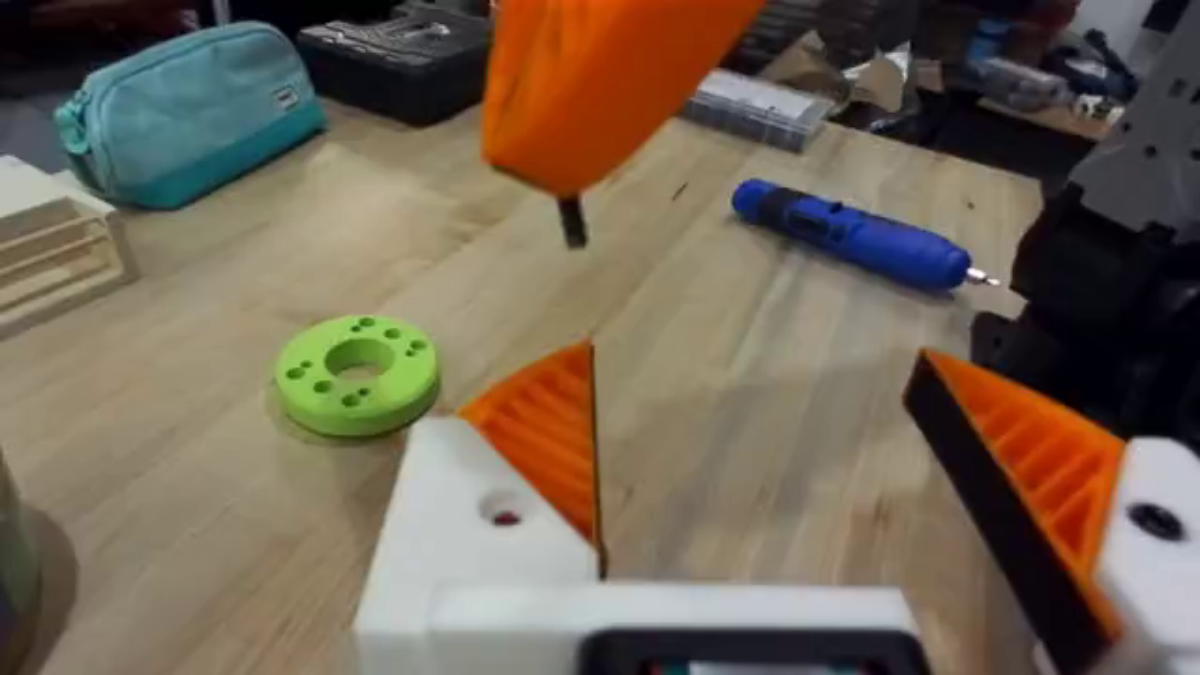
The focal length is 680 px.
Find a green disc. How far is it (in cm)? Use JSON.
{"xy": [357, 366], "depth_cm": 40.9}
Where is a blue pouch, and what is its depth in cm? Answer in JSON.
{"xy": [180, 115], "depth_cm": 52.3}
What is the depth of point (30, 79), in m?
1.296
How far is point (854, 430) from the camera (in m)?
0.429
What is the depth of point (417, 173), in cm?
62.8
